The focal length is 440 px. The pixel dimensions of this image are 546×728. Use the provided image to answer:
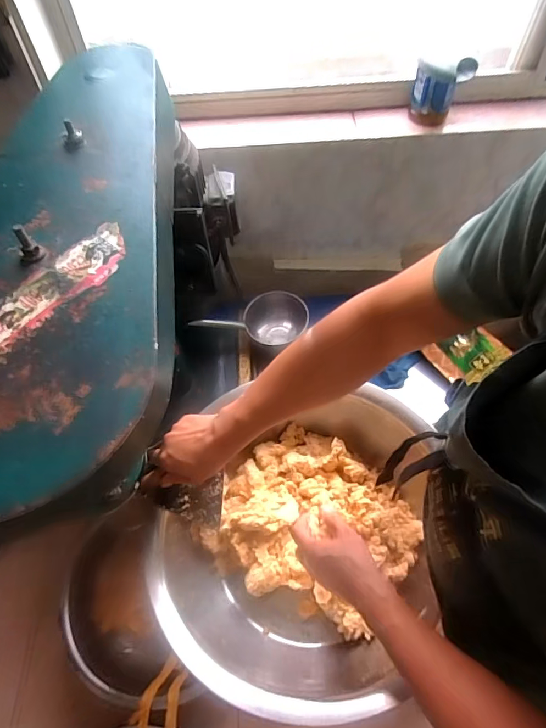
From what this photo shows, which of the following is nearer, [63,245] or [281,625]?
[63,245]

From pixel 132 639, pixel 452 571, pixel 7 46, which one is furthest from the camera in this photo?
pixel 132 639

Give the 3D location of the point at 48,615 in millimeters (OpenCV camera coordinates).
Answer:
(-717, 801, 1400)

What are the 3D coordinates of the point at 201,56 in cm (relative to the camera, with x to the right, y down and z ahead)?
(-14.3, -61.3, 87.6)

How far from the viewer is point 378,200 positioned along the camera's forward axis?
105.4 cm

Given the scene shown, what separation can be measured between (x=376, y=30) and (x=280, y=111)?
24.6cm

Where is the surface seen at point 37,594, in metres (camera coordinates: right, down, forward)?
(-0.756, 0.740, 1.409)

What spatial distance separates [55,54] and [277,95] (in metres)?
0.435

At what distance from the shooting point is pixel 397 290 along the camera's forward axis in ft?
1.422

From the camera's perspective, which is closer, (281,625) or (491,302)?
(491,302)

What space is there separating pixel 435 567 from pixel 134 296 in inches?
17.32

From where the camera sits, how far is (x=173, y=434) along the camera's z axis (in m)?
0.575

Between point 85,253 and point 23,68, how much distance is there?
0.556 meters

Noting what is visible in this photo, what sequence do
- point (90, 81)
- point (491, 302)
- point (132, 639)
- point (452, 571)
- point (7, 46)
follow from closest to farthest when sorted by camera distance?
point (491, 302)
point (452, 571)
point (90, 81)
point (7, 46)
point (132, 639)

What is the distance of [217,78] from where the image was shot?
94.5cm

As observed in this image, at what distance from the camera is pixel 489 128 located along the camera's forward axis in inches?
37.67

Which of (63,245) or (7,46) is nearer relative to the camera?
(63,245)

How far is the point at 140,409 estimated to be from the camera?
0.391 m

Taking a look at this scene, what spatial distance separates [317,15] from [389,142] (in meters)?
0.271

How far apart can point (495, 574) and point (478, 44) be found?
115.2 centimetres

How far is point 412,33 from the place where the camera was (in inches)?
37.09

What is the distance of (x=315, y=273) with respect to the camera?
120.1 cm

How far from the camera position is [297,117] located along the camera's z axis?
1.002 metres
